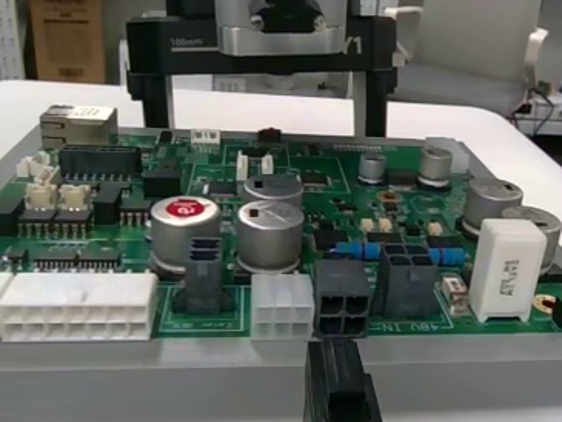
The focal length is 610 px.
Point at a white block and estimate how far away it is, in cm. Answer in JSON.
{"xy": [507, 270], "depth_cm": 14.4}
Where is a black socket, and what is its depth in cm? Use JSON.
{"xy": [344, 294], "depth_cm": 13.3}
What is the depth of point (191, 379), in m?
0.127
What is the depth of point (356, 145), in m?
0.256
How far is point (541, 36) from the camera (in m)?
2.110
